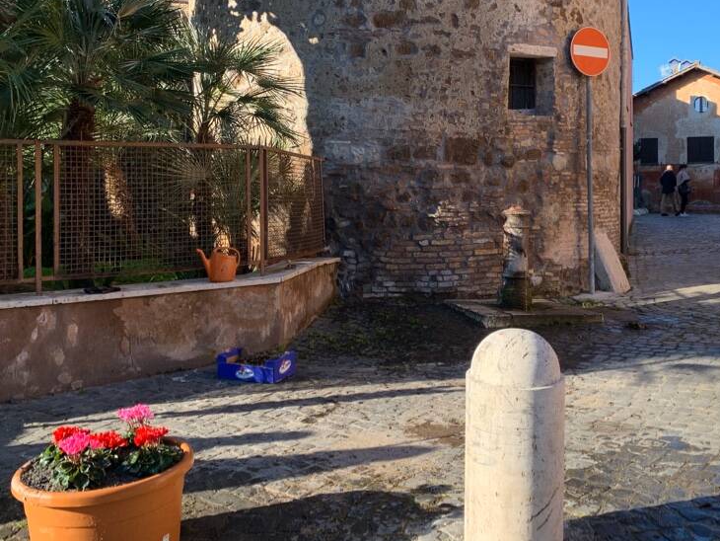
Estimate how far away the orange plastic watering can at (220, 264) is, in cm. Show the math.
Edges: (197, 255), (239, 255)
True size ~ 35.0 cm
Size in the image = 239 - 197 = 42 px
Focal length ~ 810 px
Distance from the camera = focal length * true size / size in the image = 810 * 35.0 / 42 = 675.0 cm
